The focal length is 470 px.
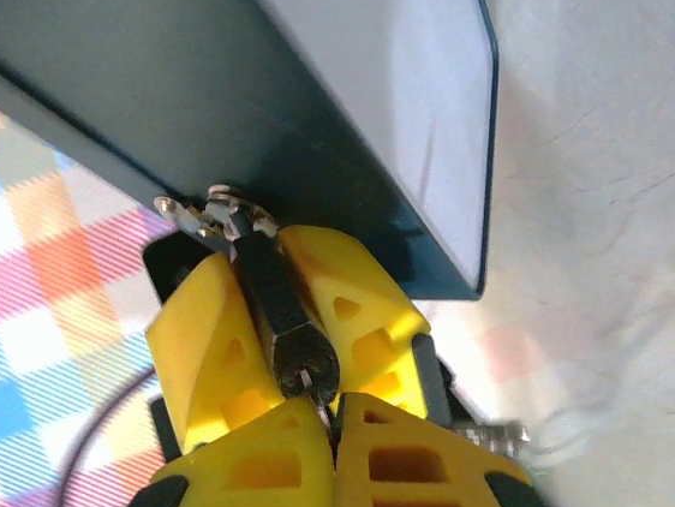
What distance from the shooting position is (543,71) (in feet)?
0.61

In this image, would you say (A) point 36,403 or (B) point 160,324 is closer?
(B) point 160,324

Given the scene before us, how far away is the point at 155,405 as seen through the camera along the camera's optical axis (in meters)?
0.16

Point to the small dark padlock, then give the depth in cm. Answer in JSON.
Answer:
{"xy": [261, 281], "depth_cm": 9.2}

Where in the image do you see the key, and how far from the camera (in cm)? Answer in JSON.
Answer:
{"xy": [327, 397], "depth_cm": 9.1}

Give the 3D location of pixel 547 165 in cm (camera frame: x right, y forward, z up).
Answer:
(9.1, 20.7, 3.9)

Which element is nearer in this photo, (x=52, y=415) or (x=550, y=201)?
(x=550, y=201)

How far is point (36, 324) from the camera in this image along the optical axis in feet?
2.18

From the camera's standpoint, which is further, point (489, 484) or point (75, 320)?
point (75, 320)

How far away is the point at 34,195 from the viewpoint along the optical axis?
65.6 cm

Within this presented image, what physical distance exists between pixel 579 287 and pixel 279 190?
0.545 ft

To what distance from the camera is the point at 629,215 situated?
166 mm

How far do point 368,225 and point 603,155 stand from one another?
10.5 centimetres

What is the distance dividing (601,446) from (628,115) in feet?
0.60

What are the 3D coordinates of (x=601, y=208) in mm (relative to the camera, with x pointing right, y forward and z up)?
(100, 180, 17)

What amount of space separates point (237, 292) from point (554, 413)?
0.908 feet

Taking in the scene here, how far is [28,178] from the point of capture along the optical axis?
0.66 meters

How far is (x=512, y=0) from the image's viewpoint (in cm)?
18.9

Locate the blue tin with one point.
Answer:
[354,64]

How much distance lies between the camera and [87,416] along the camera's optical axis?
2.243 ft
